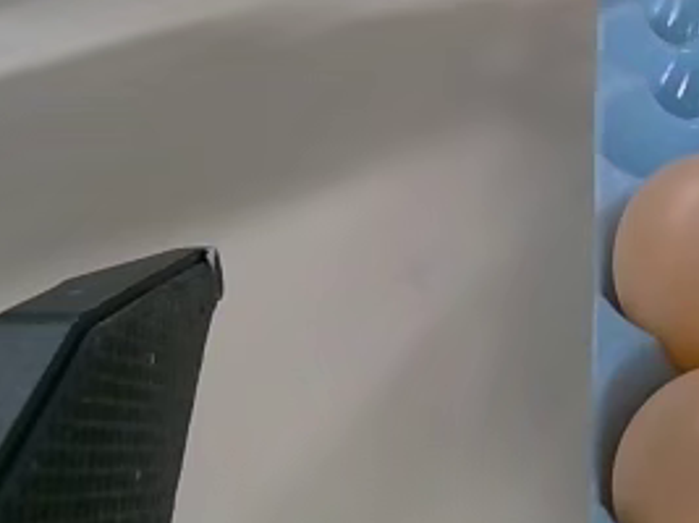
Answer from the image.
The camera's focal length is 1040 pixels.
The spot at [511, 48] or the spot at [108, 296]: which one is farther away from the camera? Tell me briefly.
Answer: It's the spot at [511, 48].
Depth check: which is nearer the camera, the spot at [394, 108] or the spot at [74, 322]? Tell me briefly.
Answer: The spot at [74, 322].
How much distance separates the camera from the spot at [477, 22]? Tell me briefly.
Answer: 35.7 cm or so.
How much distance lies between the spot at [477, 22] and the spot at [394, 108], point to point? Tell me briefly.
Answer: ~6.3 cm
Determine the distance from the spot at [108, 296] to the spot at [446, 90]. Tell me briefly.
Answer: My estimate is 25.1 cm.
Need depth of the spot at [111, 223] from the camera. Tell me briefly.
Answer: I'd estimate 28.2 cm.
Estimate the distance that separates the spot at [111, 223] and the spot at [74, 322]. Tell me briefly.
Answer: Estimated: 20.7 cm.
